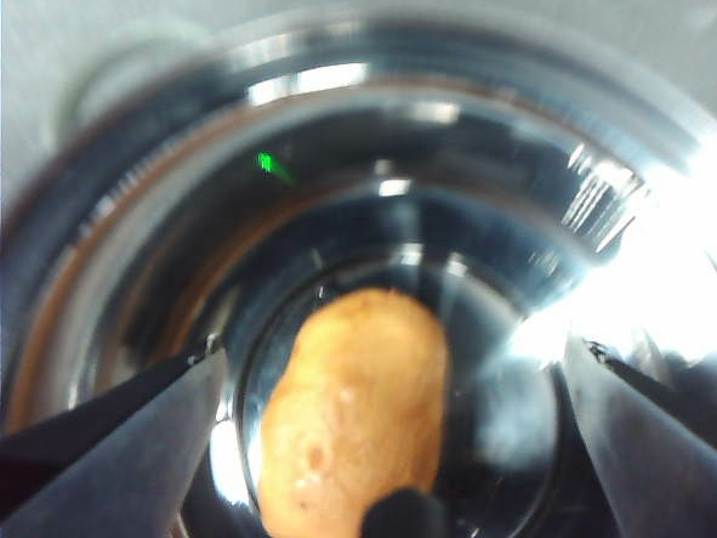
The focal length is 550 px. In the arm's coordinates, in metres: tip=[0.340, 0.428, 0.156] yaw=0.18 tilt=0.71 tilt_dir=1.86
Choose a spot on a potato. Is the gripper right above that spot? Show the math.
Potato: pixel (354, 411)
Where the gripper would land: (406, 366)
Offset right in the picture ≈ -0.015 m
Offset up in the picture ≈ -0.014 m
Picture right, in the arm's axes = (cos(yaw), sin(yaw)) = (cos(0.18), sin(0.18)) = (0.984, 0.179)
Picture up, in the arm's axes = (-sin(yaw), cos(yaw)) = (-0.179, 0.984)
Move = offset right × picture right + offset up × picture up = -0.015 × (0.984, 0.179) + (-0.014) × (-0.179, 0.984) = (-0.012, -0.016) m
New position = tip + move = (0.340, 0.428) + (-0.012, -0.016) = (0.328, 0.412) m
Distance to move = √((-0.012)² + (-0.016)²) = 0.02000 m
Lined up (within 0.02 m)? 0.02000 ≥ 0.02, so no
